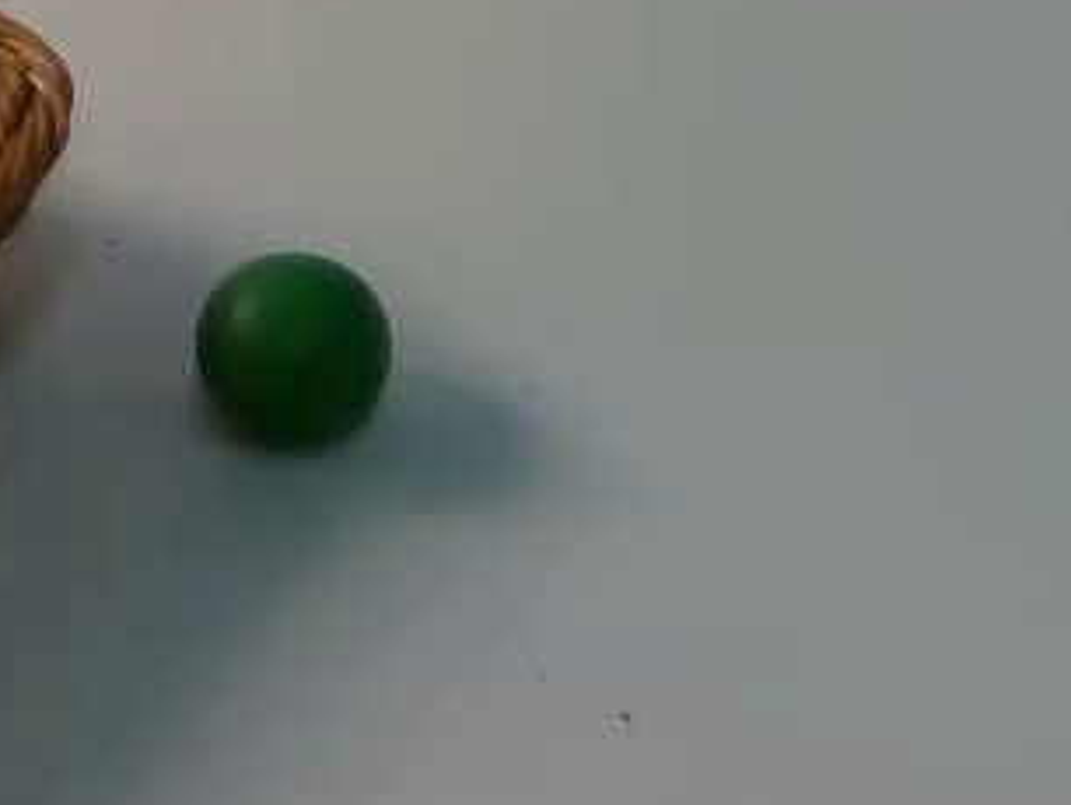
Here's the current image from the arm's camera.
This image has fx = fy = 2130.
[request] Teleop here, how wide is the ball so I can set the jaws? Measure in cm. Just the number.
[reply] 4.5
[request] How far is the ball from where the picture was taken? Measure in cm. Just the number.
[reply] 48.0
